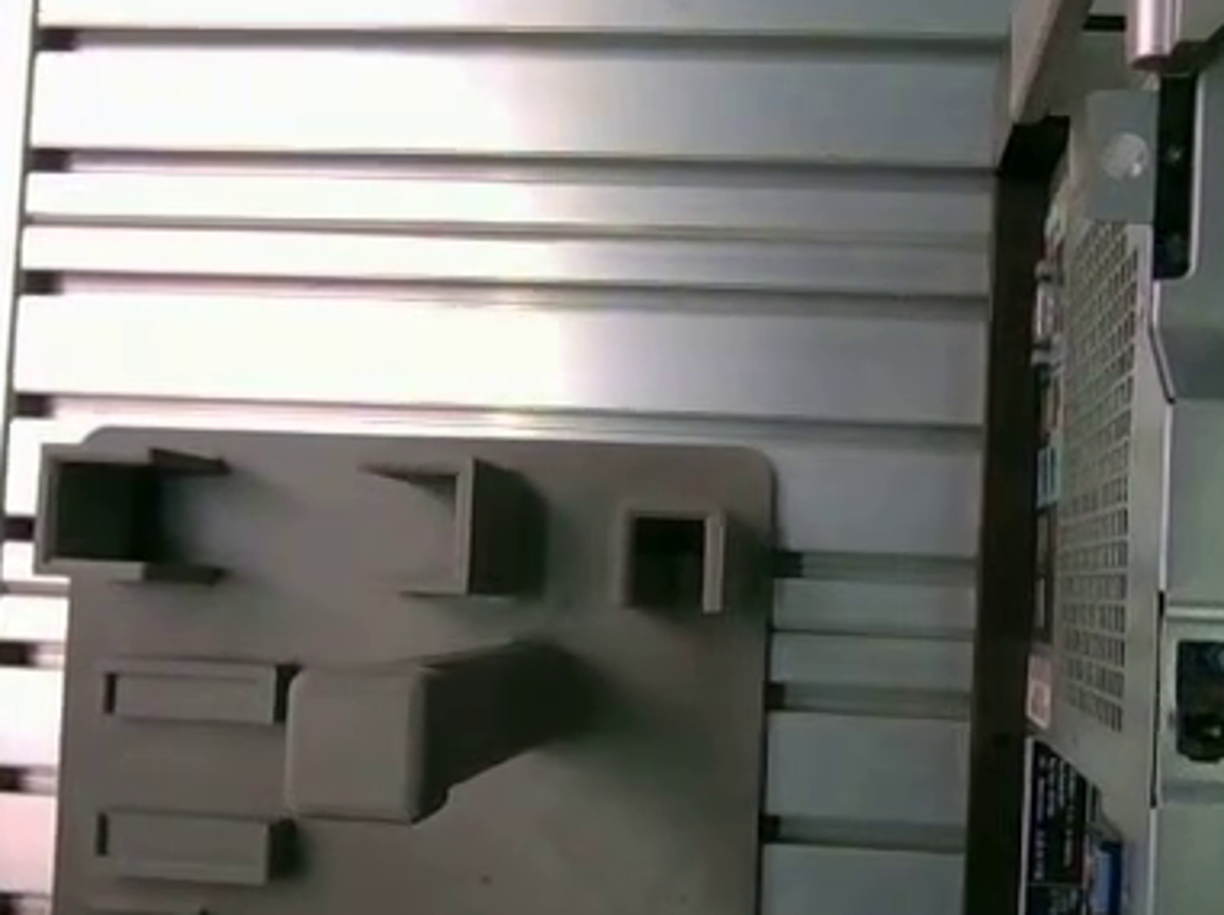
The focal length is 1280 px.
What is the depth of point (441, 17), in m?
0.396
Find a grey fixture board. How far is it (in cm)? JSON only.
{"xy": [412, 784], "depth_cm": 24.1}
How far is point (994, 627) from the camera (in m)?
0.359
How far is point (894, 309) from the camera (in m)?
0.382
